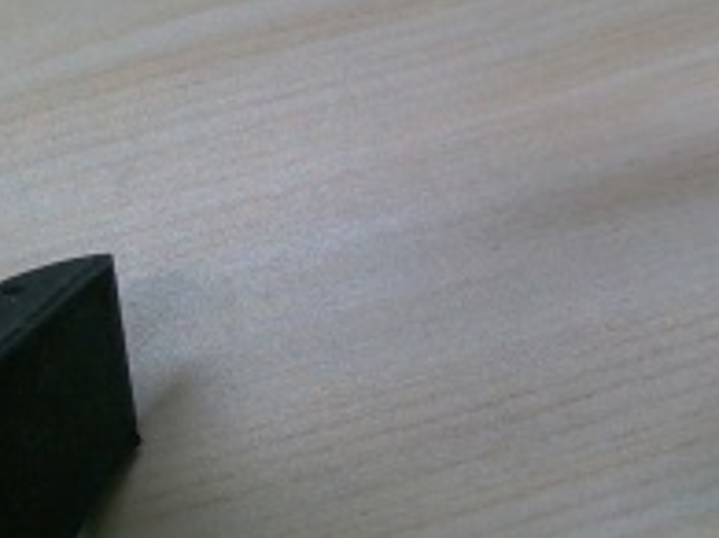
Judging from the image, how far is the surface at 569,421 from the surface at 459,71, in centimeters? 5.4
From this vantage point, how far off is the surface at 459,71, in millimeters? 119
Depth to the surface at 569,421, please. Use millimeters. 96
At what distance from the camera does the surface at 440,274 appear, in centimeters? 10.5
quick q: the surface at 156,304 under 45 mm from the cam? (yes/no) No.
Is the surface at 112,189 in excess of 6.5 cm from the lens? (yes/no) Yes.
